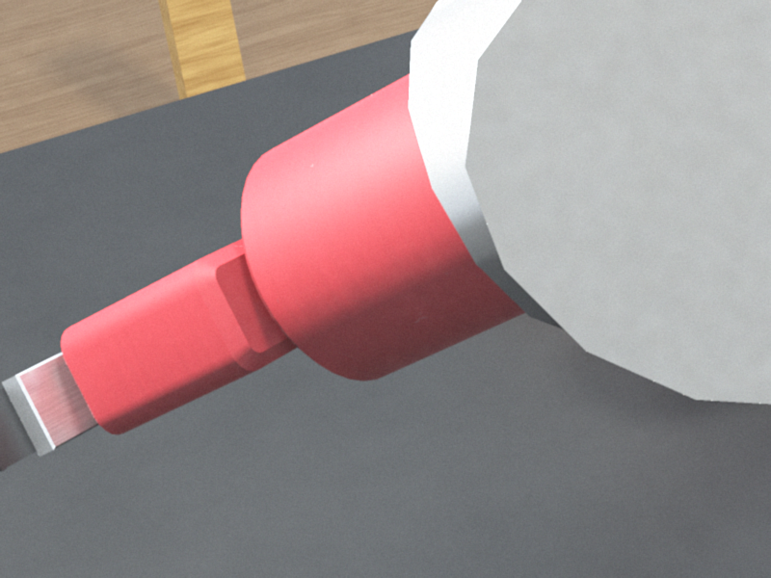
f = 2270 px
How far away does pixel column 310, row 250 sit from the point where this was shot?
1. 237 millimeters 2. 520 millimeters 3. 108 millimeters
2
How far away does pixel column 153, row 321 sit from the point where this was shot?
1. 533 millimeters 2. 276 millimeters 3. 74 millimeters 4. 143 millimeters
1
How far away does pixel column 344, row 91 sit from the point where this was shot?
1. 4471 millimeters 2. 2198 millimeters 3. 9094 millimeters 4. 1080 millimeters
4
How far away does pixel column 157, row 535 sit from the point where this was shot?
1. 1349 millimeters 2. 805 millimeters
2
